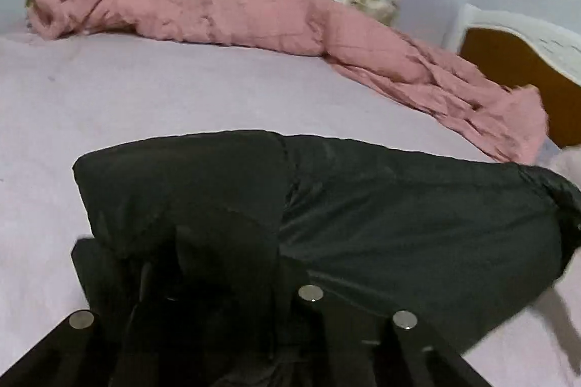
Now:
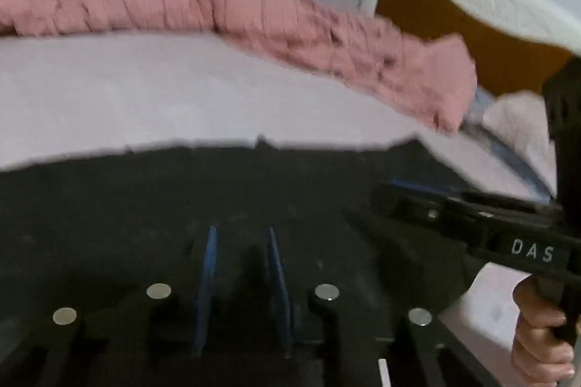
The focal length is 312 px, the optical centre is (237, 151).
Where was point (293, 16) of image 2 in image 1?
[397, 54]
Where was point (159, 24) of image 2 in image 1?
[276, 45]
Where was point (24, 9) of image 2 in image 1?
[148, 11]
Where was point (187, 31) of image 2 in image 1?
[300, 55]
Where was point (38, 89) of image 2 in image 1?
[184, 93]
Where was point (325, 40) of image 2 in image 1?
[424, 80]
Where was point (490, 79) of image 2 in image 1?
[558, 130]
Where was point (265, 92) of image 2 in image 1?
[380, 124]
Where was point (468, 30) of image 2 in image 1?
[542, 79]
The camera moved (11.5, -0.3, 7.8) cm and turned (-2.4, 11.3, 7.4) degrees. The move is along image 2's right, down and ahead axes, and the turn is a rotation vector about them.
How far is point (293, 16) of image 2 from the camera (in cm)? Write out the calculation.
Match in image 1: (397, 54)
Lens distortion: too large to triangulate
Depth by eye ≈ 81.9 cm
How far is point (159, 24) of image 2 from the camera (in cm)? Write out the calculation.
Match in image 1: (276, 45)
Lens distortion: too large to triangulate
Depth by eye ≈ 81.9 cm
